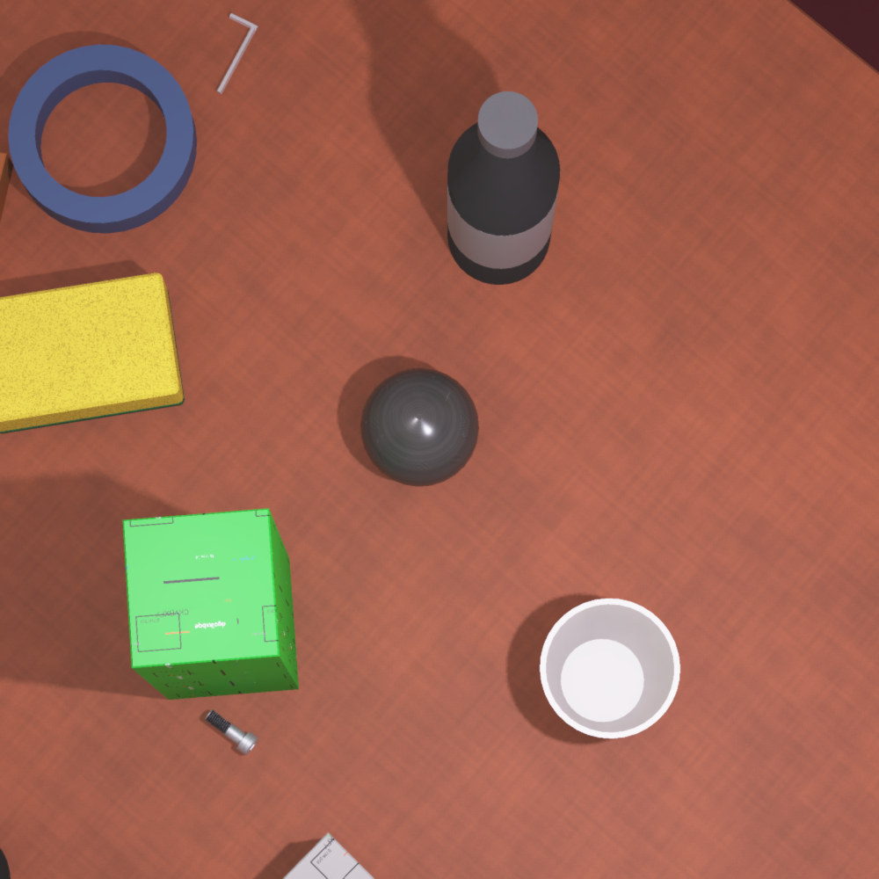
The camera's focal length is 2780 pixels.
<question>How much is the distance from the bolt at [233, 732] to the hex key at [240, 51] in m? Round it.</question>
<answer>about 0.4 m</answer>
<question>Distance of the bottle at [502, 192] relative to the cup at [610, 668] in m? Round it.</question>
<answer>about 0.3 m</answer>
<question>distance camera the hex key at [240, 51]
Report lengths in m. Round it.</question>
<answer>about 1.6 m</answer>
<question>Give me the range from the camera to the bolt at [233, 732]. Report lengths in m. Round it.</question>
<answer>about 1.6 m</answer>
<question>How far into the scene is the bottle at [502, 192], counting from the camera in m? Round it.</question>
<answer>about 1.4 m</answer>
